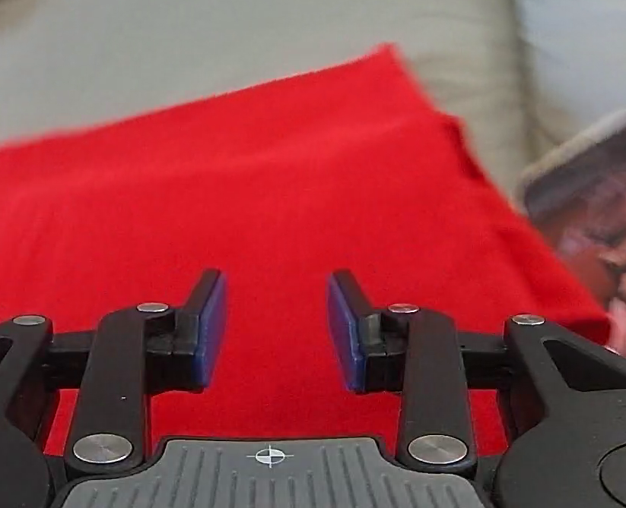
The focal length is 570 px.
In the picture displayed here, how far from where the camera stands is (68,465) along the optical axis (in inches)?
2.28

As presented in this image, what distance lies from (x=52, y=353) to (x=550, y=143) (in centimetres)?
25.4

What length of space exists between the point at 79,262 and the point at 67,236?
2.5cm

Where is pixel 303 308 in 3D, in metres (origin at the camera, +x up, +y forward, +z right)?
(-0.020, 0.208, -0.003)

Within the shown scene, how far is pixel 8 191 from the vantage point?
1.032 feet

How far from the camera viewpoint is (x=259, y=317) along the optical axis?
0.688 ft

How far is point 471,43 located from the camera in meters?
0.318

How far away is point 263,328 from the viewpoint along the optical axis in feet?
0.680

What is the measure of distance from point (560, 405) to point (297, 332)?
139 millimetres

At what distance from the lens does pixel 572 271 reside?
0.679ft

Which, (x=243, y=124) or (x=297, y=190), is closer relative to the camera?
(x=297, y=190)

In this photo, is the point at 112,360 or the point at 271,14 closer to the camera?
the point at 112,360

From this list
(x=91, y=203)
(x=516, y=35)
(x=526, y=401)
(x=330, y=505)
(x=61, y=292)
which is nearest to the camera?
(x=330, y=505)

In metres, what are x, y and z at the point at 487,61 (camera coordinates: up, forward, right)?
(0.109, 0.308, 0.104)

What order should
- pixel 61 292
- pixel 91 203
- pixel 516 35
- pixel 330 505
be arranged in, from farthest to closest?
pixel 516 35 → pixel 91 203 → pixel 61 292 → pixel 330 505

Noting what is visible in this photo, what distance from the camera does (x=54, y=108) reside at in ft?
1.208

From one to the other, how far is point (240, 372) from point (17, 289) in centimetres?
12.2

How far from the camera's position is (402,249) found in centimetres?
21.6

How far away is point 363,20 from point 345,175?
0.158m

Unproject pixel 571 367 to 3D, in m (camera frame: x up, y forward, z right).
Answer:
(-0.020, 0.084, 0.042)

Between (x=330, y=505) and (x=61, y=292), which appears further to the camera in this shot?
(x=61, y=292)

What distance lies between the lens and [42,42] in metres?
0.443

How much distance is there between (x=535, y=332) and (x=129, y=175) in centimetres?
24.7
